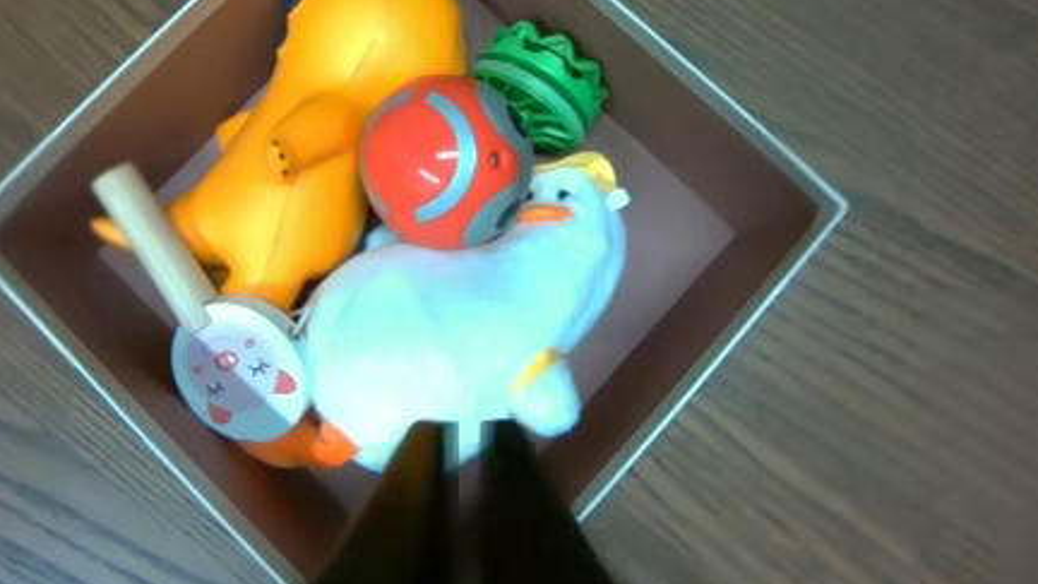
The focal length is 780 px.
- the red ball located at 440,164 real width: 5.2 cm
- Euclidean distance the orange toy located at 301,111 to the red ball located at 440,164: 5.0 cm
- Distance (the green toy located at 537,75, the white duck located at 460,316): 9.3 cm
